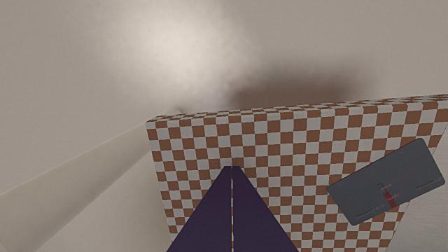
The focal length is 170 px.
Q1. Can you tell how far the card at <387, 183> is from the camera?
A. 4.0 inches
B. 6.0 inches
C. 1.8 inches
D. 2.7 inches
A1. B

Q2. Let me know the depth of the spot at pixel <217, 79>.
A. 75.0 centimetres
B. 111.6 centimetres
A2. A

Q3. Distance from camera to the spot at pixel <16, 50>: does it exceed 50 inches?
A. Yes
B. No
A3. B

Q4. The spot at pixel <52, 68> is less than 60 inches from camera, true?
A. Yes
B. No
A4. A

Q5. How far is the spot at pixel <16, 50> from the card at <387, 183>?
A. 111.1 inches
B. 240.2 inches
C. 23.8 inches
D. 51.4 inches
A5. D

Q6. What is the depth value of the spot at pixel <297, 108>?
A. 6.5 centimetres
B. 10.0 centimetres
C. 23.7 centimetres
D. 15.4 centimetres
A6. D

